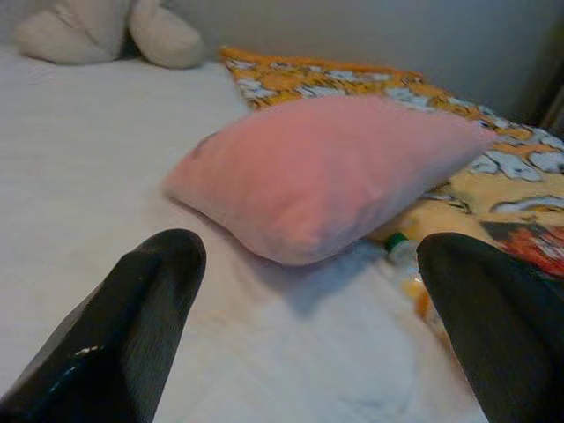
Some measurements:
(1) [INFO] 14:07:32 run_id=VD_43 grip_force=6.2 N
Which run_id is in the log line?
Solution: VD_43
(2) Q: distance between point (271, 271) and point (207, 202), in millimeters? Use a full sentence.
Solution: Measured point to point, point (271, 271) and point (207, 202) are 105 mm apart.
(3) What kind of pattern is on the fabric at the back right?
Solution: Cartoon print, white figures on yellow-orange
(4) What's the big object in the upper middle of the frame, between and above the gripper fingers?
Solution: It's a pink pillow.
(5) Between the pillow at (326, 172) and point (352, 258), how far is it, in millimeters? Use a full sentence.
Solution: The vector from point (352, 258) to the pillow at (326, 172) has a length of 137 mm.
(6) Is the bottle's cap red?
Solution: No, it's green.
